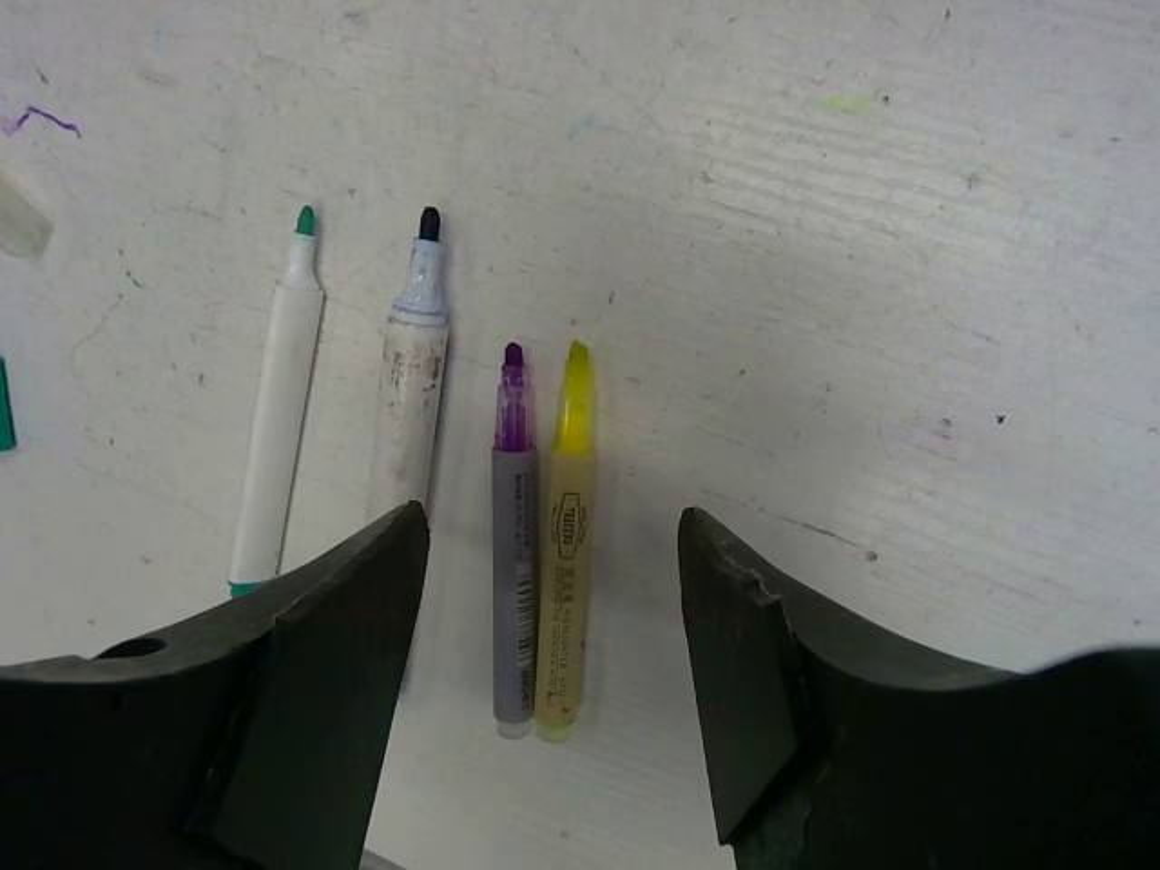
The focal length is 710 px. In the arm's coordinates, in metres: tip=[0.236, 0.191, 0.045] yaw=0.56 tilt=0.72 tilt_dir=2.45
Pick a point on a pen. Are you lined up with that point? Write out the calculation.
Pen: at (566, 570)
Where the gripper would land, going straight down: (580, 495)
Offset right in the image ≈ -0.004 m
Offset up in the image ≈ -0.020 m
Image right, in the arm's axes = (cos(yaw), sin(yaw)) = (cos(0.56), sin(0.56)) = (0.847, 0.531)
Image up, in the arm's axes = (-sin(yaw), cos(yaw)) = (-0.531, 0.847)
Move = offset right * image right + offset up * image up = -0.004 * (0.847, 0.531) + (-0.020) * (-0.531, 0.847) = (0.007, -0.019) m
New position = tip + move = (0.236, 0.191) + (0.007, -0.019) = (0.243, 0.172) m
Length of the move = sqrt(0.007^2 + (-0.019)^2) = 0.02025 m
Lined up (within 0.02 m)? 0.02025 >= 0.02, so no
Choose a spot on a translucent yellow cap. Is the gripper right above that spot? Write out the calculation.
Translucent yellow cap: at (577, 394)
Where the gripper would land, going straight down: (580, 495)
Offset right in the image ≈ -0.001 m
Offset up in the image ≈ 0.024 m
Image right, in the arm's axes = (cos(yaw), sin(yaw)) = (cos(0.56), sin(0.56)) = (0.847, 0.531)
Image up, in the arm's axes = (-sin(yaw), cos(yaw)) = (-0.531, 0.847)
Move = offset right * image right + offset up * image up = -0.001 * (0.847, 0.531) + 0.024 * (-0.531, 0.847) = (-0.014, 0.020) m
New position = tip + move = (0.236, 0.191) + (-0.014, 0.020) = (0.222, 0.211) m
Length of the move = sqrt((-0.014)^2 + 0.020^2) = 0.024 m
Lined up (within 0.02 m)? 0.024 >= 0.02, so no
